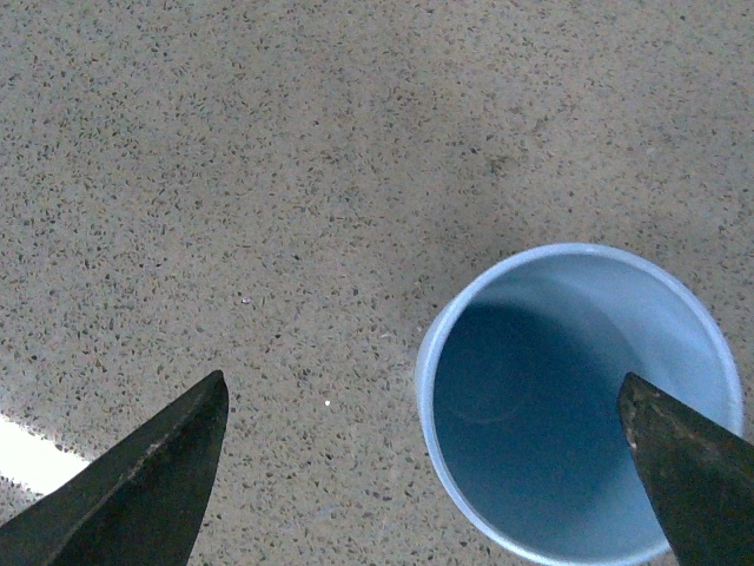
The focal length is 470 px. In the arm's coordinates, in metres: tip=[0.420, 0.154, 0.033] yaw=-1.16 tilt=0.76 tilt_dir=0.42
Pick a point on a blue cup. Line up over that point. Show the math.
Blue cup: at (660, 307)
Where the gripper would land: (413, 390)
Gap right in the picture: about 0.066 m
Gap up in the picture: about 0.023 m
Picture right, in the arm's axes = (cos(yaw), sin(yaw)) = (cos(-1.16), sin(-1.16)) = (0.399, -0.917)
Picture up, in the arm's axes = (-sin(yaw), cos(yaw)) = (0.917, 0.399)
Move = gap right * picture right + gap up * picture up = 0.066 * (0.399, -0.917) + 0.023 * (0.917, 0.399) = (0.047, -0.051) m
Goal = tip + move = (0.420, 0.154) + (0.047, -0.051) = (0.467, 0.103) m
Distance to move = sqrt(0.047^2 + (-0.051)^2) = 0.069 m
Lined up to begin with (within 0.02 m)? 0.069 >= 0.02, so no
